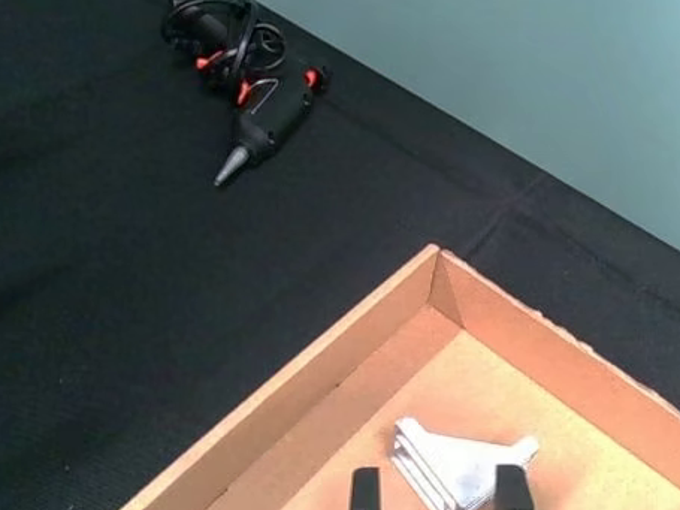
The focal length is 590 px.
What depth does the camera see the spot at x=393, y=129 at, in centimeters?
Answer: 38.1 cm.
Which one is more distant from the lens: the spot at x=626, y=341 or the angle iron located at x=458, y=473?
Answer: The spot at x=626, y=341.
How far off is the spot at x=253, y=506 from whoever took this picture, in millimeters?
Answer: 228 mm.
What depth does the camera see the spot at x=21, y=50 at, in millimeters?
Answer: 411 mm.
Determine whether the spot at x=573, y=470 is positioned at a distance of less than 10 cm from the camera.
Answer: No.
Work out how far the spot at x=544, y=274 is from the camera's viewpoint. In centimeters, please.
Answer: 31.1 cm.
